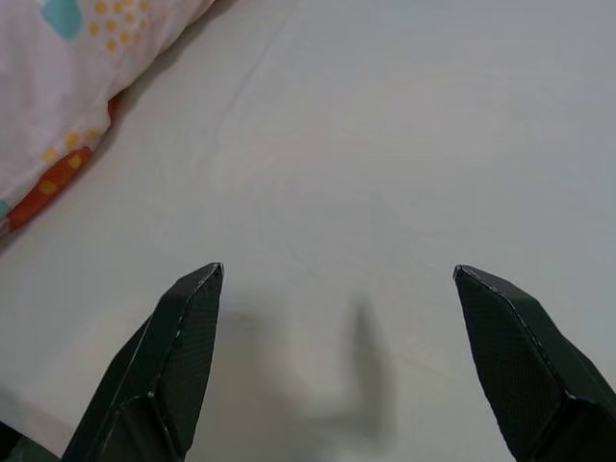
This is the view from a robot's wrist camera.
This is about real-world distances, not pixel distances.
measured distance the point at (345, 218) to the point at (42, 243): 19.0 cm
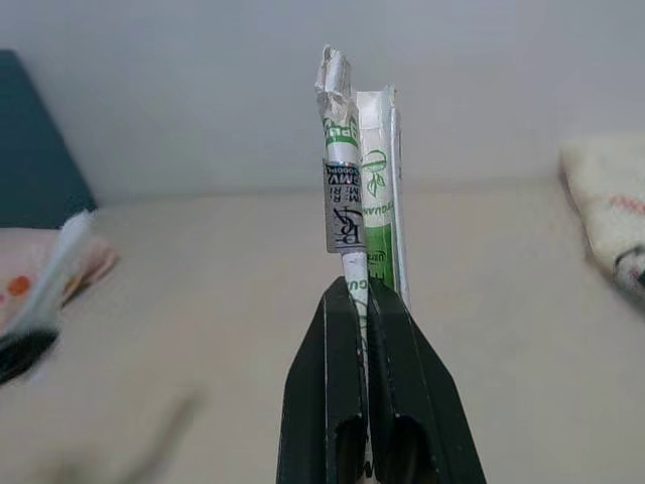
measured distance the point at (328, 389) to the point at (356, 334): 1.5 cm
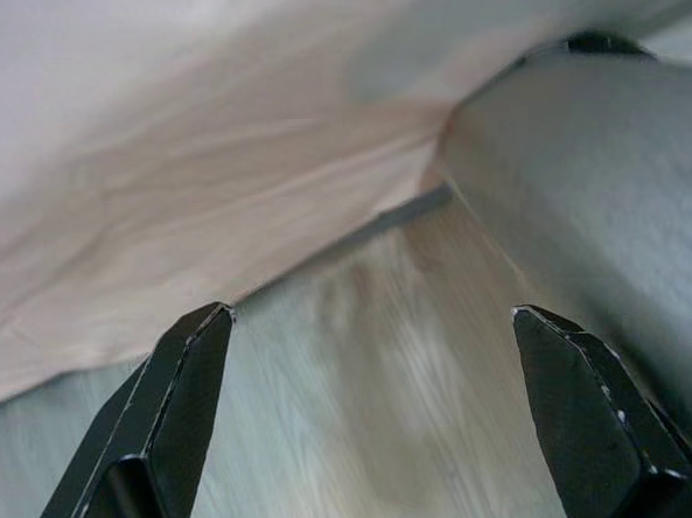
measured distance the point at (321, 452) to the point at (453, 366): 16.5 cm
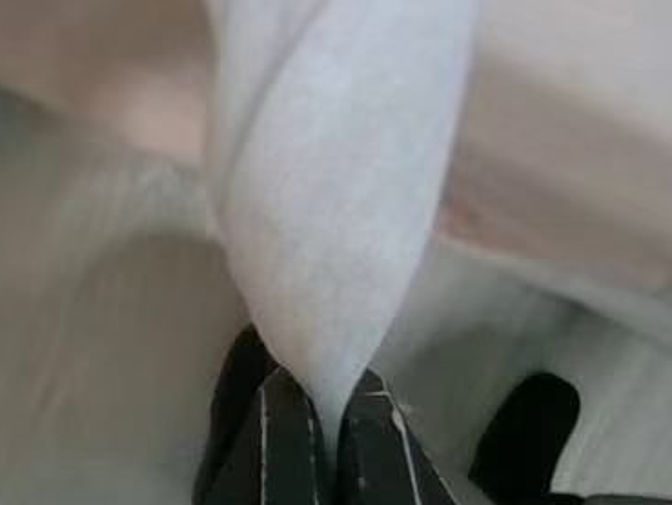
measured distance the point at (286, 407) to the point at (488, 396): 58.4 cm
